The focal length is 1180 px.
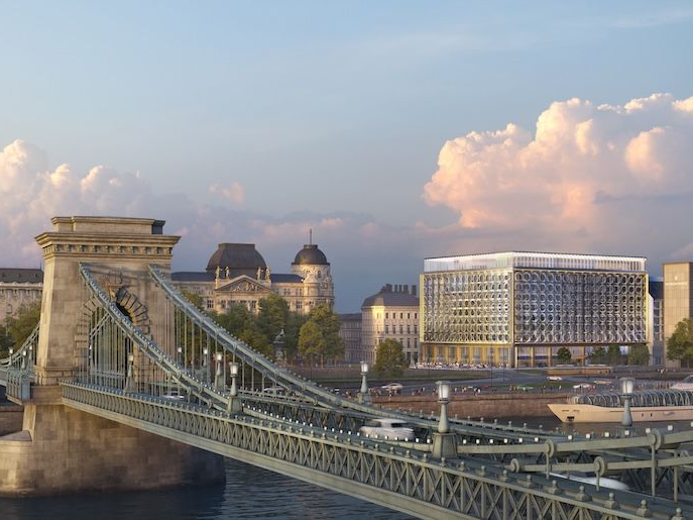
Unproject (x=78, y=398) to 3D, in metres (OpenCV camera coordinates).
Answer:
(-14.01, 7.22, 61.11)

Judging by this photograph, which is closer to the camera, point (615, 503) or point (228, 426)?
point (615, 503)

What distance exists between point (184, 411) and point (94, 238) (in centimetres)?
2252

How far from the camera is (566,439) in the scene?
3264 centimetres

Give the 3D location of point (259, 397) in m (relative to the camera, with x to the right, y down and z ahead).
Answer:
(-4.29, 6.79, 58.11)

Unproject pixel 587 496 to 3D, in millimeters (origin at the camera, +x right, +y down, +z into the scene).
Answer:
(5250, 5142, 25731)

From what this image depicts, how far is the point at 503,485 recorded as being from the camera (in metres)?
27.8

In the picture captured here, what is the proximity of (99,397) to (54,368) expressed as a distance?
8.99 metres

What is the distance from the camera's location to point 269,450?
129ft

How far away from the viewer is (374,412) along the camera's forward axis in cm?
4572

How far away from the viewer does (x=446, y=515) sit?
30.1 metres

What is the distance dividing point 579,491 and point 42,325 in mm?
46847

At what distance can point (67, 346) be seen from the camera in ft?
215

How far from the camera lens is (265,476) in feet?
236

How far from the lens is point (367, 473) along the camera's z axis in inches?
1333

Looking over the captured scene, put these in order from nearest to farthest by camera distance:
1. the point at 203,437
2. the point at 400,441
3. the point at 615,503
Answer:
1. the point at 615,503
2. the point at 400,441
3. the point at 203,437

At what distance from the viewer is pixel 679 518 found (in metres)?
23.3

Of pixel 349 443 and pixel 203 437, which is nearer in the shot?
pixel 349 443

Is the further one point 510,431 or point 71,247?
point 71,247

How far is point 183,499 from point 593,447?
127 feet

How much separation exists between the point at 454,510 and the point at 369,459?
4.62 m

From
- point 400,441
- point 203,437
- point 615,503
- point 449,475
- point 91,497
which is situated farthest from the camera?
point 91,497

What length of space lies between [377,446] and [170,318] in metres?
35.0
